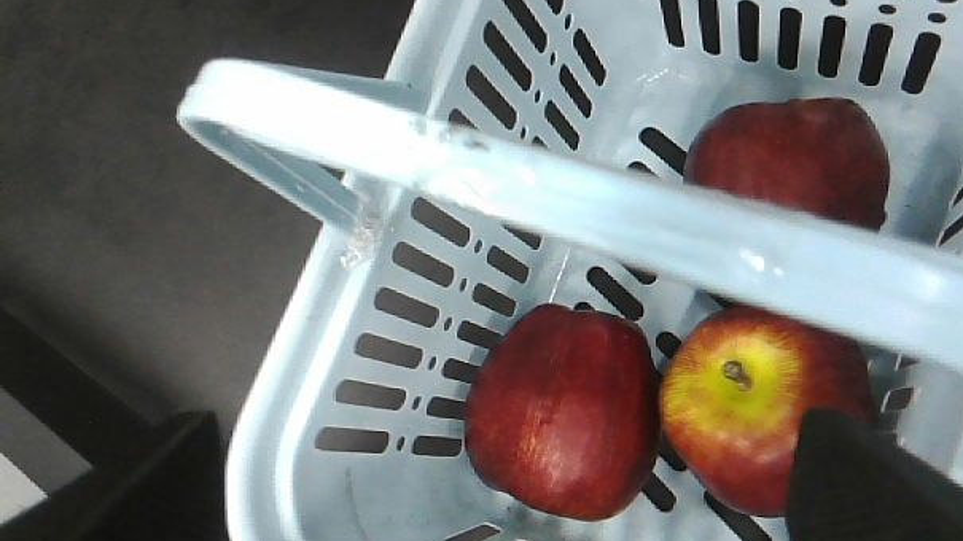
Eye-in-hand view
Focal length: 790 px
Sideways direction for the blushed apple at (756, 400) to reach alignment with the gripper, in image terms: left.
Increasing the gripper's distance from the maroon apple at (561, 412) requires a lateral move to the left.
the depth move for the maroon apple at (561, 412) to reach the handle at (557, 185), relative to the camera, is closer
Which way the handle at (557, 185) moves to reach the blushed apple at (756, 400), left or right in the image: right.
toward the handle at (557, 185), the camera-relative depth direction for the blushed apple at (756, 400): closer
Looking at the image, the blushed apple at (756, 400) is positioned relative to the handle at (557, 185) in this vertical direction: down.
